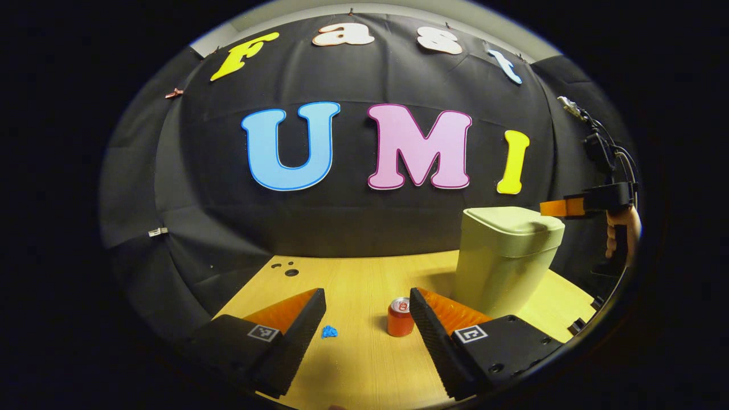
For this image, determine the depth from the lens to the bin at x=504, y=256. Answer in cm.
approx. 21.6 cm
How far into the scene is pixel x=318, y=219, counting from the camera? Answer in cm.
approx. 61.1 cm
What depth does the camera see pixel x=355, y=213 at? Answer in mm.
approx. 609 mm
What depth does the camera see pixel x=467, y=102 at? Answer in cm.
approx. 46.1 cm
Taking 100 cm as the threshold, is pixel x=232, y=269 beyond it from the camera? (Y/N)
N
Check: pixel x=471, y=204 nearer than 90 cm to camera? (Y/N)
Y
